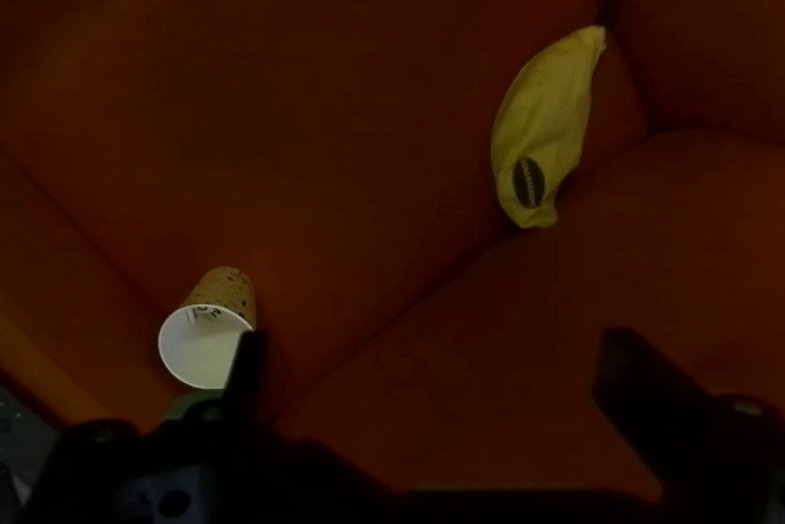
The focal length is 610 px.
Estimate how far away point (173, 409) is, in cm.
53.0
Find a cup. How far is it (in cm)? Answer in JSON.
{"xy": [206, 346], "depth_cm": 55.0}
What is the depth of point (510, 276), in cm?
60.7
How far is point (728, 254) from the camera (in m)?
0.48
